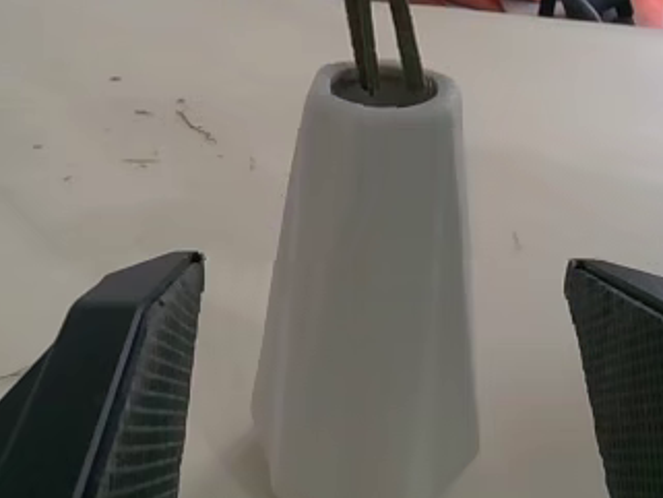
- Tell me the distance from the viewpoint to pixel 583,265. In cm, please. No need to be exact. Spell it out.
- Ten centimetres.
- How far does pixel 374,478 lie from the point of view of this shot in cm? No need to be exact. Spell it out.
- Twenty-four centimetres.
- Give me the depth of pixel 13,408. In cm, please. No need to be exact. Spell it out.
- Seven centimetres.
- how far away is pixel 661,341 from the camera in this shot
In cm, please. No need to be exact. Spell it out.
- Eight centimetres.
